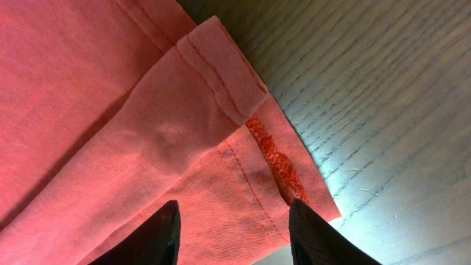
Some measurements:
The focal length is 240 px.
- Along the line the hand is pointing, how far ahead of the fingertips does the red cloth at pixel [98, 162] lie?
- Approx. 1in
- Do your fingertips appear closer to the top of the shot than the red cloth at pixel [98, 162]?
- No
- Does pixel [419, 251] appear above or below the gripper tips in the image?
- Below
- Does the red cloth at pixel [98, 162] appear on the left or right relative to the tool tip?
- Left
